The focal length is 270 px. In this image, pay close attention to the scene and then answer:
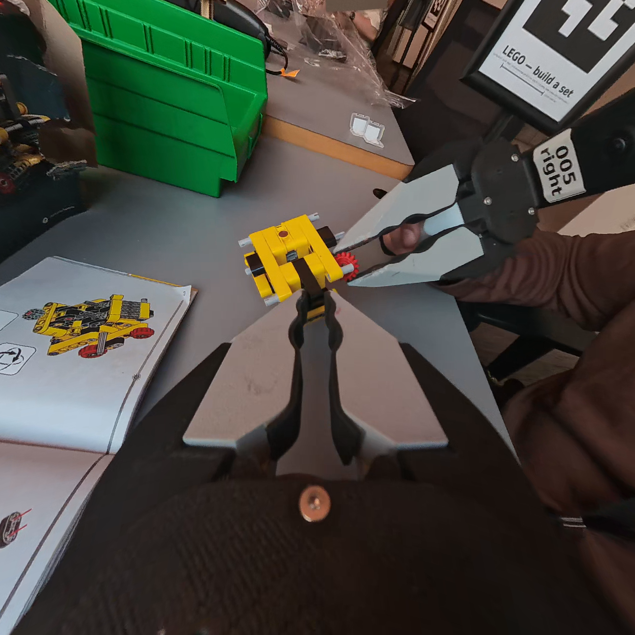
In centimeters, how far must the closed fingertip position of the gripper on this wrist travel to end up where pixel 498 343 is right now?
146.9

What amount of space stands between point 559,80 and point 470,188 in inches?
22.84

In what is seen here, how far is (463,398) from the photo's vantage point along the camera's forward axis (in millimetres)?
75

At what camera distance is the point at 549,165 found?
0.180m

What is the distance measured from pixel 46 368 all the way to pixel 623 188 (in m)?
3.386

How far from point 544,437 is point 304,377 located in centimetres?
25.6

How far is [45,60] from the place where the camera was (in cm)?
16.9

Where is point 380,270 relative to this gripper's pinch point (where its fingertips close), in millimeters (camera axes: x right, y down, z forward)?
(39, -15, 14)

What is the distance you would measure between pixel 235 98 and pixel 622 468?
0.566m

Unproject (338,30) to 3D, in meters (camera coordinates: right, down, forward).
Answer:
(0.037, -0.513, 0.476)

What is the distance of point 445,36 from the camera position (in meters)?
0.938

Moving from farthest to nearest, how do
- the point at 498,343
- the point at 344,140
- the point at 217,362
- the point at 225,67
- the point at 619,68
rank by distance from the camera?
the point at 498,343 > the point at 619,68 > the point at 344,140 > the point at 225,67 > the point at 217,362

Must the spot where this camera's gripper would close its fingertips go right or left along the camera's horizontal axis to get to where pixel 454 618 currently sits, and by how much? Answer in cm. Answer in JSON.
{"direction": "right", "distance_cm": 2.0}

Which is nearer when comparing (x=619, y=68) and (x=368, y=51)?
(x=619, y=68)

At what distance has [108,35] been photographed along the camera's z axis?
32.4 cm

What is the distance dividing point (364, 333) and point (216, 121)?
0.234m

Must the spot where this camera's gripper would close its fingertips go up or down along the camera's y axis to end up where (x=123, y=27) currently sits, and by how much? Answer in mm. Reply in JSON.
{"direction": "up", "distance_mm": 334}

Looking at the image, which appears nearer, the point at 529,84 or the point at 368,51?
the point at 529,84

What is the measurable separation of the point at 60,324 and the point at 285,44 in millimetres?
835

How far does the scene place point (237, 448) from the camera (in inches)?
2.48

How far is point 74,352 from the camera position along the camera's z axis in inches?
5.83

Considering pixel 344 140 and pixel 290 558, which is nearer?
pixel 290 558

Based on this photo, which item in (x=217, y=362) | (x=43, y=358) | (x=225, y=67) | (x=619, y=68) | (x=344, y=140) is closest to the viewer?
(x=217, y=362)

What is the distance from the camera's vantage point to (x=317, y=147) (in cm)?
43.0

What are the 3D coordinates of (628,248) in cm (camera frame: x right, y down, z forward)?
(31.6, -7.0, 27.0)

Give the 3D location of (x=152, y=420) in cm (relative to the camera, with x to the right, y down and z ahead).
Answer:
(-4.2, 2.7, 6.8)

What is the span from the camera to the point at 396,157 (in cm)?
45.5
